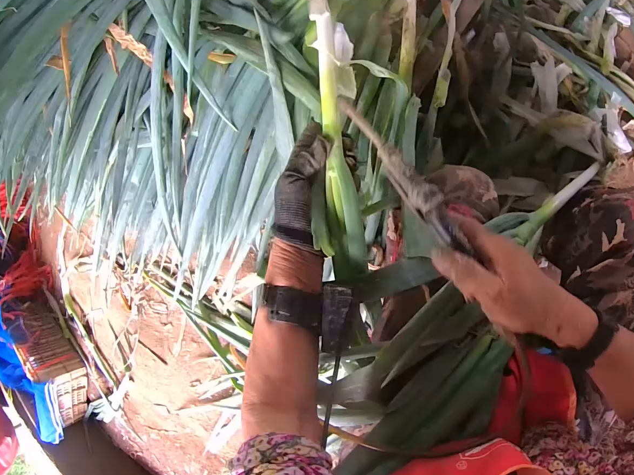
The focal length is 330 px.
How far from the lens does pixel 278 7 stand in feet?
1.35

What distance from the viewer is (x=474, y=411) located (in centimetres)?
29.0

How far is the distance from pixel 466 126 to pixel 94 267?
0.82 metres

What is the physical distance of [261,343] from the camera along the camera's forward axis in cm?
31.9

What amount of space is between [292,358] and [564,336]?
0.808 ft

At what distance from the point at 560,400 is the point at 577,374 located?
0.04 metres

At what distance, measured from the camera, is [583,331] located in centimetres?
19.2

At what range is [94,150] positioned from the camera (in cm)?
47.0

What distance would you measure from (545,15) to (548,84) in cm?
31.8

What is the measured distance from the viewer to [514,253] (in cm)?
22.7

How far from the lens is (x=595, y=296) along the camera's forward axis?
263 mm

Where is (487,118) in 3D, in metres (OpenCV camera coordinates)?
(0.340, -0.255, 0.593)

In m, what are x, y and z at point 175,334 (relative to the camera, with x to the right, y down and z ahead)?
(-0.424, 0.272, 0.886)

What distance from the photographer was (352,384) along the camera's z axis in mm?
317

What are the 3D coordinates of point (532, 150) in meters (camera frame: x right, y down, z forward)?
(0.421, -0.183, 0.550)

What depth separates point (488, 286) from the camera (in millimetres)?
220
